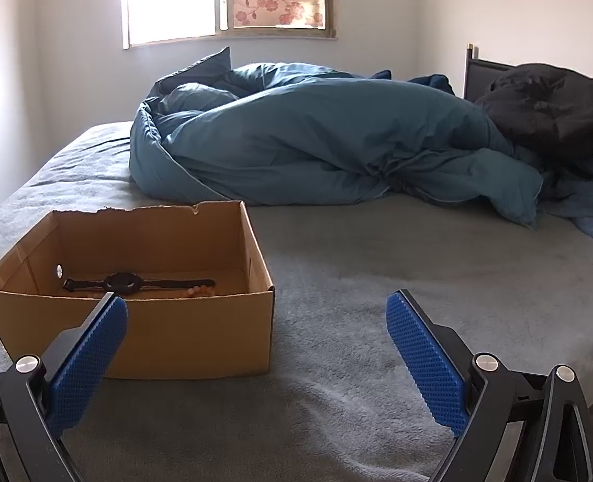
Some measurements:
[INFO] range delta the dark headboard near [473, 74] minus the spot at [508, 174]: 28.8 inches
[INFO] the spot at [87, 345] observed depth: 3.0 inches
[INFO] range offset the spot at [22, 28] behind the spot at [45, 342]: 34.8 inches
[INFO] the spot at [385, 255] range from camera: 21.7 inches
[INFO] the spot at [265, 148] distance from viewpoint: 26.5 inches
[INFO] camera depth of the spot at [314, 467]: 8.7 inches
[INFO] the dark headboard near [473, 74] distance from the spot at [22, 28]: 108.7 inches
